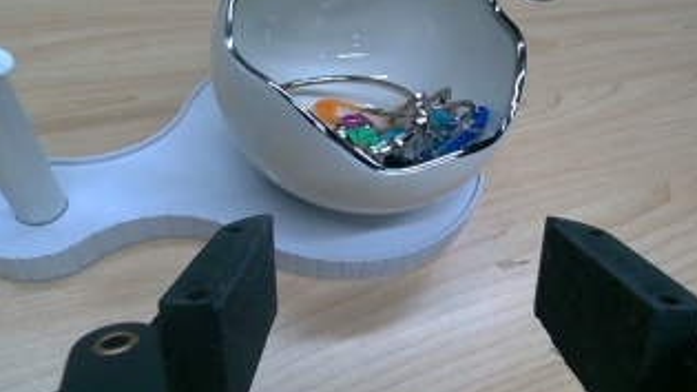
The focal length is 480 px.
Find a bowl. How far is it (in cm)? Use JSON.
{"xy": [368, 49], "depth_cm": 25.9}
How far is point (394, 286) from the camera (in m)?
0.23
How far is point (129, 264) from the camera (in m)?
0.21
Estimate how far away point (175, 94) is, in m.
0.29
